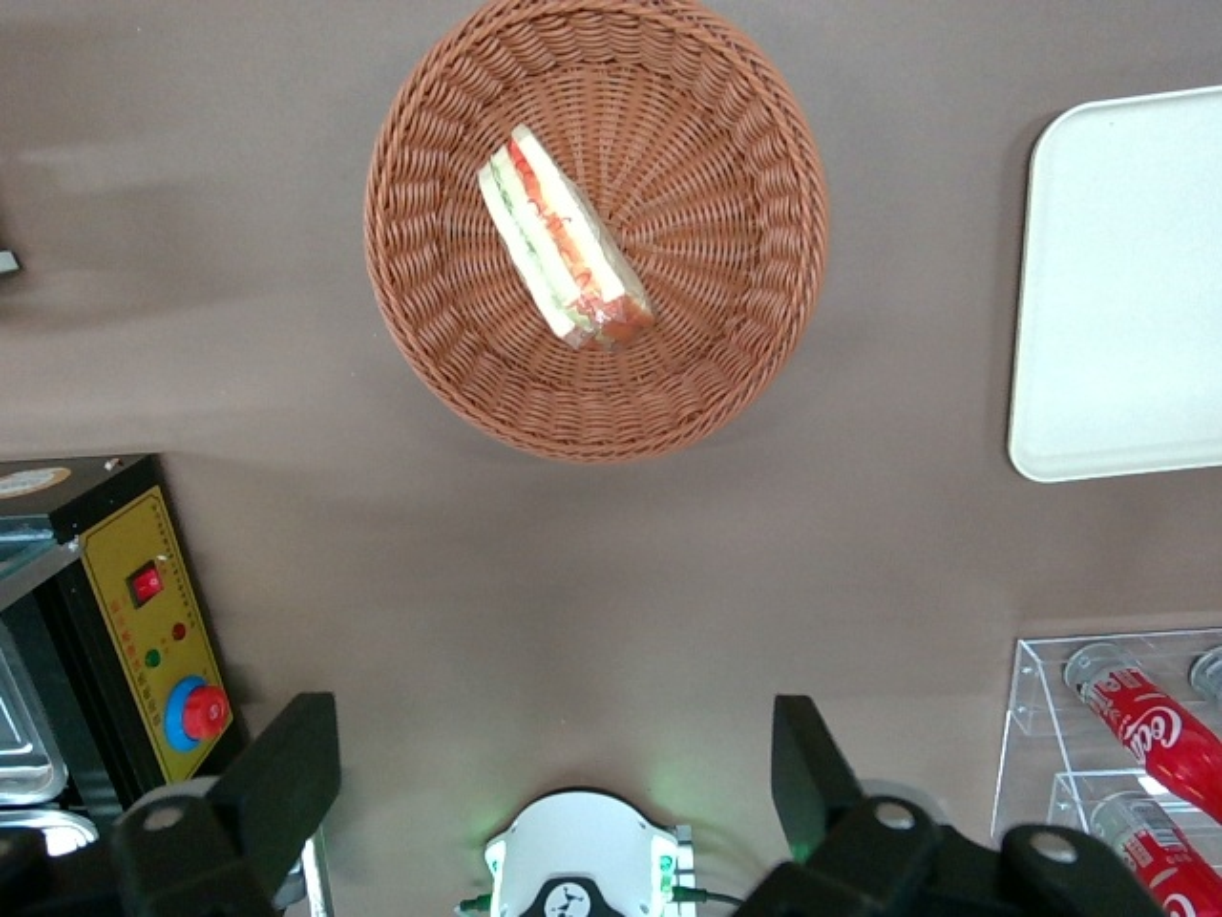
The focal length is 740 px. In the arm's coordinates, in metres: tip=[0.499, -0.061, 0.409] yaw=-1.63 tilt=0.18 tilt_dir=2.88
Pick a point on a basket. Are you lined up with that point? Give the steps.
Basket: pixel (663, 113)
Spot straight below the gripper: (615, 356)
Offset right in the picture: about 0.034 m
Offset up in the picture: about 0.159 m
Picture right, in the arm's axes = (cos(yaw), sin(yaw)) = (cos(-1.63), sin(-1.63)) = (-0.059, -0.998)
Picture up, in the arm's axes = (-sin(yaw), cos(yaw)) = (0.998, -0.059)
Move = offset right * picture right + offset up * picture up = 0.034 * (-0.059, -0.998) + 0.159 * (0.998, -0.059) = (0.157, -0.043) m
Goal = tip + move = (0.499, -0.061) + (0.157, -0.043) = (0.656, -0.104) m
Length of the move = sqrt(0.157^2 + (-0.043)^2) = 0.163 m
Lined up (within 0.02 m)? 0.163 >= 0.02, so no
